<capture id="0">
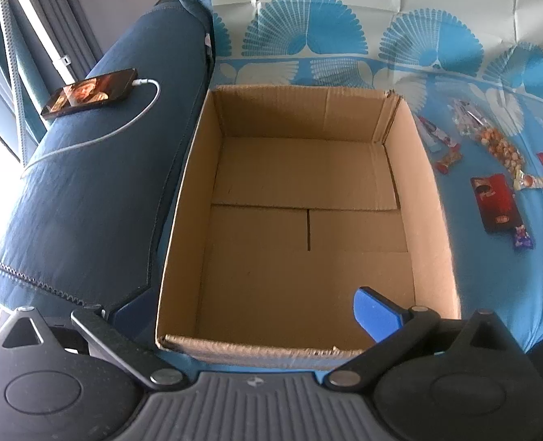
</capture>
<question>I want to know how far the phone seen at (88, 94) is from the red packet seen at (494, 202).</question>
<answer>67.2 cm</answer>
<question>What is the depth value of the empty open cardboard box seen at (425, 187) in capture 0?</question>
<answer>32.9 cm</answer>
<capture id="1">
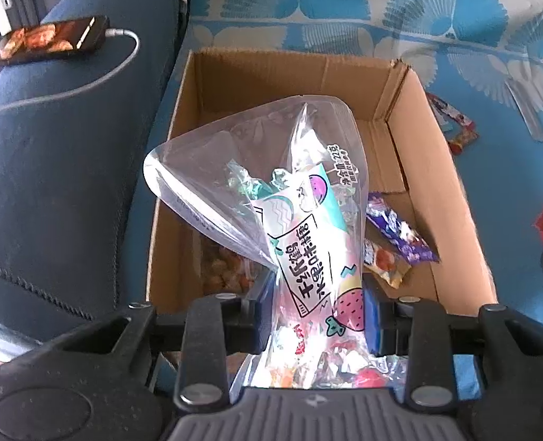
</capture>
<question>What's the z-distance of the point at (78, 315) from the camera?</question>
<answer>30.6 cm</answer>
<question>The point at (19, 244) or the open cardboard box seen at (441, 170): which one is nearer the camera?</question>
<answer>The point at (19, 244)</answer>
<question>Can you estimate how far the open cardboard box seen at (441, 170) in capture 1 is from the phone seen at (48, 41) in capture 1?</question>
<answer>47.7 cm</answer>
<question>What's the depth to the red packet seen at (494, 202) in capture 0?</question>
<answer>42.0 cm</answer>
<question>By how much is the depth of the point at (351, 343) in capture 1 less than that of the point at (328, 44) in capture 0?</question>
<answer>43.0 cm</answer>
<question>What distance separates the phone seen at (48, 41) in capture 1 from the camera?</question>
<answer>37.8 cm</answer>
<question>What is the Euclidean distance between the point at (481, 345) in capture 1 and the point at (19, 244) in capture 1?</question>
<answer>32.2 cm</answer>
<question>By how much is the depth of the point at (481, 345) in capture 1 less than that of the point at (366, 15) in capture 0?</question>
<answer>43.3 cm</answer>
